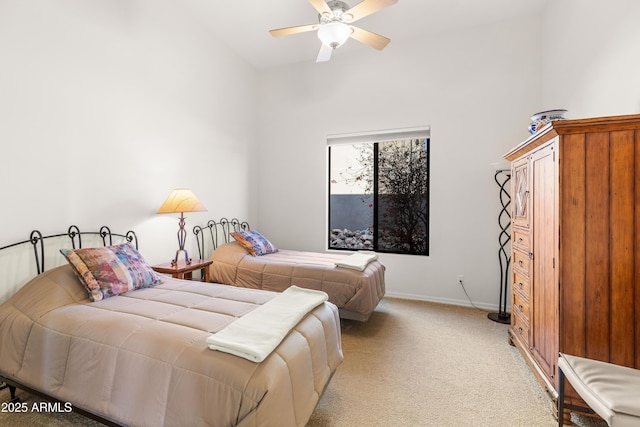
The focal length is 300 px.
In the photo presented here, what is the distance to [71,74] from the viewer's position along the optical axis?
2.39 metres

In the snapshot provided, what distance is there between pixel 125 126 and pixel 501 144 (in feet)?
13.4

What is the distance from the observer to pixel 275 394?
1.21 metres

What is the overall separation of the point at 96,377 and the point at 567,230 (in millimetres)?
2638

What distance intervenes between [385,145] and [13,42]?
152 inches

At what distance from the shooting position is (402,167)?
171 inches

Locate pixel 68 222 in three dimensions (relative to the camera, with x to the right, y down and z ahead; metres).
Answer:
(-2.00, 0.07, 2.38)

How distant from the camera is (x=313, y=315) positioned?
1774 mm

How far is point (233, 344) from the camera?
129 cm

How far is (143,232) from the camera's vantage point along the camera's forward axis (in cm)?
302

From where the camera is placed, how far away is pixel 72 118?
240cm

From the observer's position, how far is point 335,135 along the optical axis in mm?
4406

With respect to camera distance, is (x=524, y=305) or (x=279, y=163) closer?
(x=524, y=305)

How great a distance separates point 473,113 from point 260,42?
9.68 feet

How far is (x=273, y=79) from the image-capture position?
15.6 feet

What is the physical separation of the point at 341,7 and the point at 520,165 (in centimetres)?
204

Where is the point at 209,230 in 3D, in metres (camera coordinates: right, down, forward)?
(-1.43, 0.22, 3.87)

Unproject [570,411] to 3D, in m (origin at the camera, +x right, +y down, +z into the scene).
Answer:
(1.43, 1.13, 1.71)

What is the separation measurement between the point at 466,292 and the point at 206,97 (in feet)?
13.5

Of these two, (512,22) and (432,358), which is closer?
(432,358)

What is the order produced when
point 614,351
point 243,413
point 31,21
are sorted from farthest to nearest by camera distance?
1. point 31,21
2. point 614,351
3. point 243,413

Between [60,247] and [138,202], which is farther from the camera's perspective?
[138,202]

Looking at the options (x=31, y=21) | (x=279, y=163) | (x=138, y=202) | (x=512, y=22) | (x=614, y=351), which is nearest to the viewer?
(x=614, y=351)
